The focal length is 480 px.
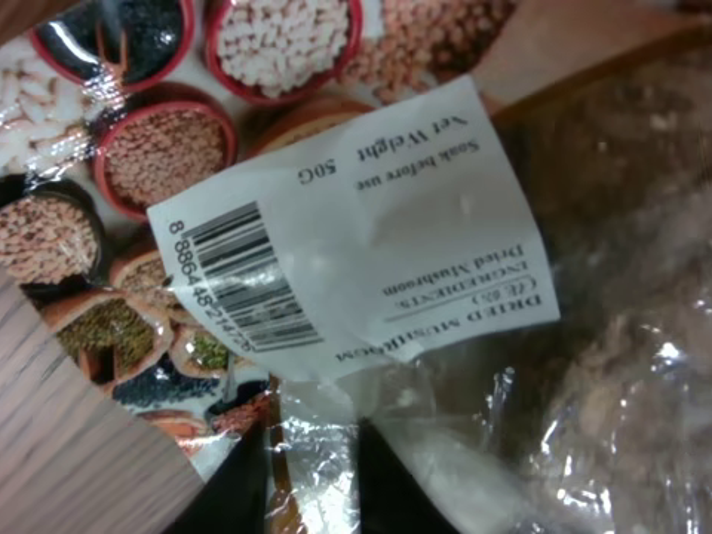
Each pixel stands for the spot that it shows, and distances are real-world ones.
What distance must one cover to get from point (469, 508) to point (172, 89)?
97 millimetres

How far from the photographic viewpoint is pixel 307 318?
0.08 meters

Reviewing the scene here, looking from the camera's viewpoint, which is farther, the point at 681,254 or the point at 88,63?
the point at 681,254

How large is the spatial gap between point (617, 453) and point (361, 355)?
0.188 ft

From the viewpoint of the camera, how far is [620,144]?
88 millimetres

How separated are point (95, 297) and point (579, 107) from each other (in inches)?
3.55

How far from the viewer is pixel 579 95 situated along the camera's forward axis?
0.09 m

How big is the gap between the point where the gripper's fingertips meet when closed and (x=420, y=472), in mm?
23

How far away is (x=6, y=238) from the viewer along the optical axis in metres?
0.07

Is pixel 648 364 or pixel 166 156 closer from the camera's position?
pixel 166 156

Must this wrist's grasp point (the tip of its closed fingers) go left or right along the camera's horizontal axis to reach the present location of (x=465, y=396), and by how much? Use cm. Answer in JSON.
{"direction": "right", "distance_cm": 3.0}

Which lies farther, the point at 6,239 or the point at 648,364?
the point at 648,364

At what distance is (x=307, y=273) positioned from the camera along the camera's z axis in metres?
0.08

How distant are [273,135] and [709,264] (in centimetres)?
8.3

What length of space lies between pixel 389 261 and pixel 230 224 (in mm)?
27

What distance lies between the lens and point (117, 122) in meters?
0.07

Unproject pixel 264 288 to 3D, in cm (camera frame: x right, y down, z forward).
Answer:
(-1.6, 0.4, 8.1)

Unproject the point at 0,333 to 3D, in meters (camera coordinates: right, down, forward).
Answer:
(-0.064, 0.012, 0.081)

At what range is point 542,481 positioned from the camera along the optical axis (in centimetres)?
10.1

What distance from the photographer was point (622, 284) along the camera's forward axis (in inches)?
3.68

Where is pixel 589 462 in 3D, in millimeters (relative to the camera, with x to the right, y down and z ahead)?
(47, 39, 101)

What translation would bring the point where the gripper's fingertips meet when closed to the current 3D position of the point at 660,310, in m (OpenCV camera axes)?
(0.066, -0.026, 0.001)

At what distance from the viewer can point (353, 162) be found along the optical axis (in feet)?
0.26

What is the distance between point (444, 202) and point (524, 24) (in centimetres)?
3.1
